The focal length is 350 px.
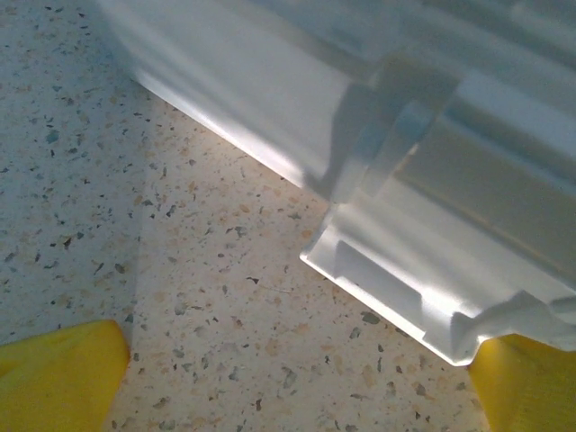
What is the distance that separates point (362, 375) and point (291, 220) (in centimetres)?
4.7

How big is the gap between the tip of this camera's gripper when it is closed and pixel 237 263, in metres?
0.03

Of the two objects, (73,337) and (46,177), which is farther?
(46,177)

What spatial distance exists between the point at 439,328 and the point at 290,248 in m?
0.04

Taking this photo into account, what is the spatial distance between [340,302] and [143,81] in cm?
9.8

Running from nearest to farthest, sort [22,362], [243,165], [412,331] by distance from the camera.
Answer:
[22,362], [412,331], [243,165]

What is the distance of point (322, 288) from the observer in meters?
0.10

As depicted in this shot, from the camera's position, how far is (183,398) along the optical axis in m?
0.09

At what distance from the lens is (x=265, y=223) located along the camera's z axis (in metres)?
0.11

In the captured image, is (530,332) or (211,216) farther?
(211,216)

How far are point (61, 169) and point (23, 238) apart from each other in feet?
0.08

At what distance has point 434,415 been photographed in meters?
0.09

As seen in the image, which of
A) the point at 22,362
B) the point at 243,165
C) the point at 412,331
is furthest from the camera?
the point at 243,165

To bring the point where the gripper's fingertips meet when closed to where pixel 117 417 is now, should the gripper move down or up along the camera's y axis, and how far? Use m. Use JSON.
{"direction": "down", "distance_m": 0.017}

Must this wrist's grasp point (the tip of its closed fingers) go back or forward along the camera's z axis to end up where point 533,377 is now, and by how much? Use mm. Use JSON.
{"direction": "back", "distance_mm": 24}

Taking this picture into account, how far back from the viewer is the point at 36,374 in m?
0.07

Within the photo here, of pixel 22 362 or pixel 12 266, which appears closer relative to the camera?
pixel 22 362

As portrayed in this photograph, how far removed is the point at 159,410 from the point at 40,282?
0.05 metres

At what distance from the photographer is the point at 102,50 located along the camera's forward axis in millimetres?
130

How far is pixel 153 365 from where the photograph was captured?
92 mm

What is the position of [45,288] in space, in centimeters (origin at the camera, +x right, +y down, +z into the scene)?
(-7.0, 2.1, 9.9)

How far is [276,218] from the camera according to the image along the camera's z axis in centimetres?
10.7

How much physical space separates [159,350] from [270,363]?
0.03 m

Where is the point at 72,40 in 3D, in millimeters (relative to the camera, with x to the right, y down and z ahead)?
(-82, -66, 132)

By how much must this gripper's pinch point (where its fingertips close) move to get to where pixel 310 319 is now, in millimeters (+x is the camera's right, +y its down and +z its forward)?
(5, -6, 3)

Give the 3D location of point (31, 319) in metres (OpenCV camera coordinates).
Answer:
(-0.071, 0.029, 0.096)

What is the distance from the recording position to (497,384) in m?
0.08
